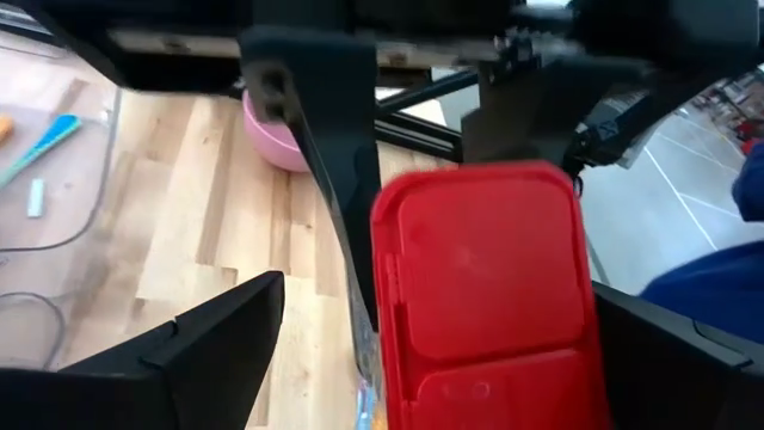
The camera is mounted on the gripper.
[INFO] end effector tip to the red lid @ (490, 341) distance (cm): 3.6
